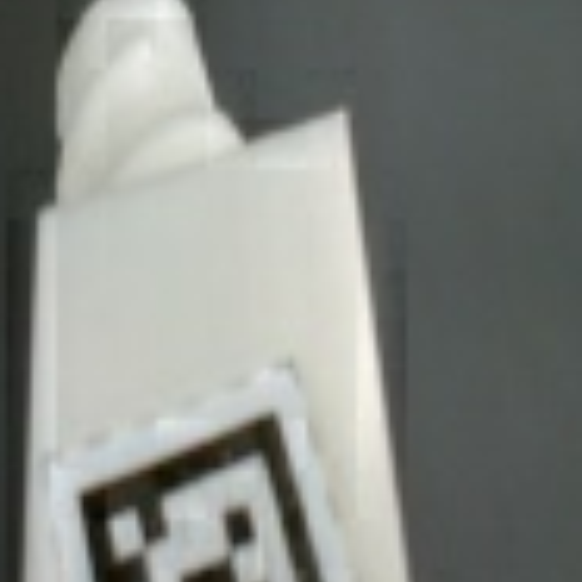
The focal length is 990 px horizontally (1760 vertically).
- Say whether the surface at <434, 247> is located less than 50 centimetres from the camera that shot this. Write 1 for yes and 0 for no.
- 1
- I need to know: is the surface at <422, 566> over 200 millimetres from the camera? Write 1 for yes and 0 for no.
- 1
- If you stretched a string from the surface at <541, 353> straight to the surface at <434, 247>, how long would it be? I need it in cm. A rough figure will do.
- Around 3 centimetres.
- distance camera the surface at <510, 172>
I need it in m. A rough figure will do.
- About 0.27 metres from the camera.
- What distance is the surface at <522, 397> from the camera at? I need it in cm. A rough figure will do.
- About 26 centimetres from the camera.
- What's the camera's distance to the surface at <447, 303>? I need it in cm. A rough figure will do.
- I'd say 26 centimetres.
